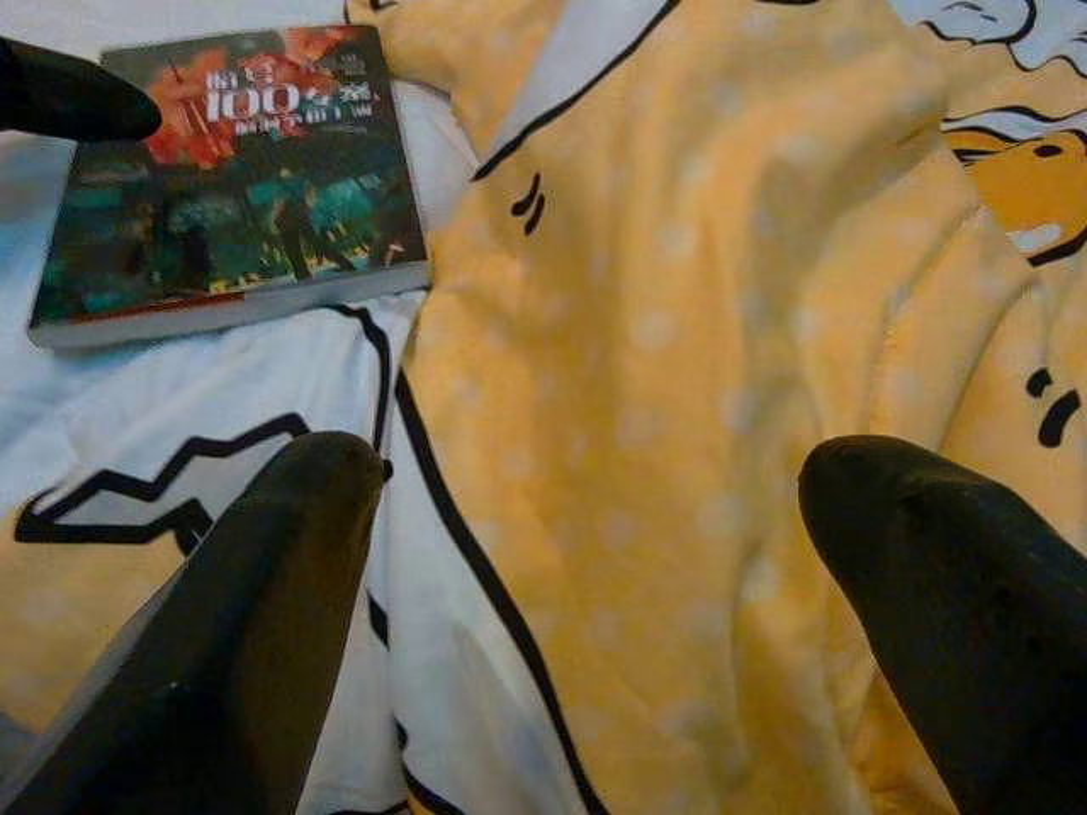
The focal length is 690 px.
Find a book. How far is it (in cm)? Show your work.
Location: (265, 204)
Endpoints: (61, 203), (405, 156)
Span in pixels = sqrt((405 - 61)^2 + (203 - 156)^2) = 347 px
Actual span: about 13.8 cm
Depth = focal length * actual span / span in pixels = 690 * 13.8 / 347 = 27.4 cm
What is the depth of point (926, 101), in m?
0.203
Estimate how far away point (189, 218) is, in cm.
27.1
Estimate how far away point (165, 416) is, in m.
0.222
